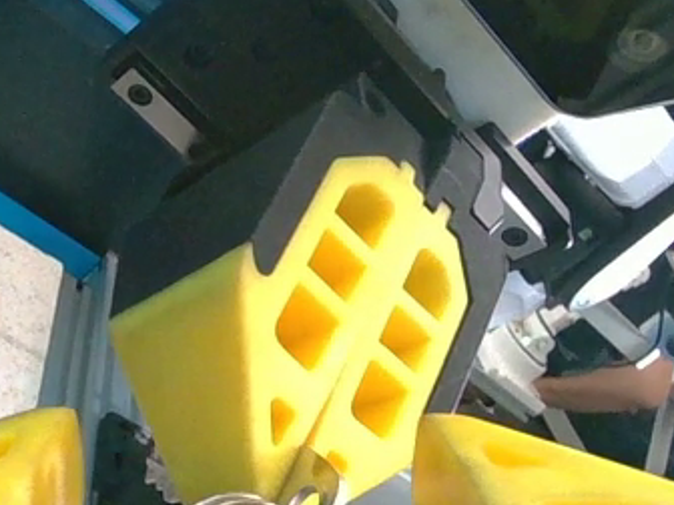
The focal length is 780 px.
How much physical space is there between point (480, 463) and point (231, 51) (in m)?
0.102

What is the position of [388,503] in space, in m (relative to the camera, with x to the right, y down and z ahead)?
(0.043, 0.224, 0.740)

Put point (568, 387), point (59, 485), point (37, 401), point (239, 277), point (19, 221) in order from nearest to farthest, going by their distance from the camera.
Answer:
point (59, 485) → point (239, 277) → point (37, 401) → point (19, 221) → point (568, 387)

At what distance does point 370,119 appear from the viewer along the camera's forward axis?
13.8cm

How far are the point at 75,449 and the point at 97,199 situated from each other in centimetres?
70.2

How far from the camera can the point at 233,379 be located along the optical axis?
0.379ft

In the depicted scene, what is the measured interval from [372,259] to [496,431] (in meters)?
0.049

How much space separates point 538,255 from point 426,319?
0.197 ft

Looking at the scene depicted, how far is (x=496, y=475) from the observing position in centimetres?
7.8

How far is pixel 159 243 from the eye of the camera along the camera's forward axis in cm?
14.0

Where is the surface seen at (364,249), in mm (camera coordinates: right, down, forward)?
(4, -1, 132)

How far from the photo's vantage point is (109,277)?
761mm

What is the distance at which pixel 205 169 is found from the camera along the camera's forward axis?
0.173 metres

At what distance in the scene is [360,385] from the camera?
13.4 centimetres

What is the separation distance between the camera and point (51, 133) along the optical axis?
0.708m

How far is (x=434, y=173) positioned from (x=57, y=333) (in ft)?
1.900

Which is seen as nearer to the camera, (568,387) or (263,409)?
(263,409)

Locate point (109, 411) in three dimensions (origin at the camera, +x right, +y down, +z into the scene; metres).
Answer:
(-0.185, 0.130, 0.633)

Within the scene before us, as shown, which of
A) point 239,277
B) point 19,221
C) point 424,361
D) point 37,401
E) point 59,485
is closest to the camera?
point 59,485

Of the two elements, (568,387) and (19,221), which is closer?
(19,221)

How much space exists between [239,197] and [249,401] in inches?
1.35

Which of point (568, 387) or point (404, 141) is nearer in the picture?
point (404, 141)

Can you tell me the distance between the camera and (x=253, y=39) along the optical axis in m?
0.151
